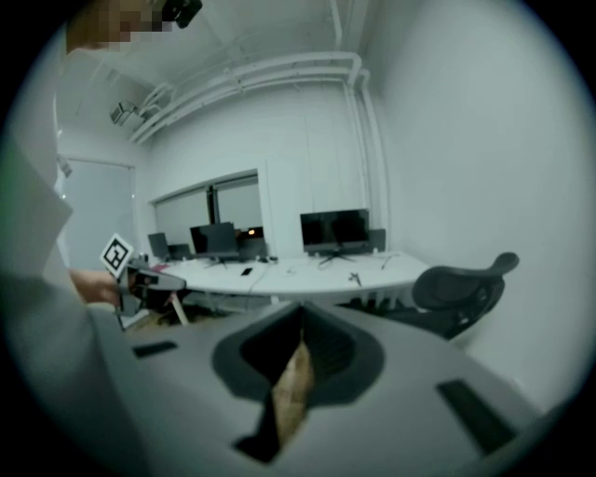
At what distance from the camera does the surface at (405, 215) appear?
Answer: Somewhere near 1.27 m.
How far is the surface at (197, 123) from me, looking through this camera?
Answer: Maybe 1.43 m.
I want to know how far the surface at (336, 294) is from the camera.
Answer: 0.85 m, roughly.
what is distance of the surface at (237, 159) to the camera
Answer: Maybe 1.46 m.
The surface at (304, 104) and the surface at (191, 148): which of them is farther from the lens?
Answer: That's the surface at (191, 148).
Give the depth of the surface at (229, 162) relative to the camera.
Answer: About 1.47 m.
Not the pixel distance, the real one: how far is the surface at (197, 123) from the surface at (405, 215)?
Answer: Best guess: 2.94 m.
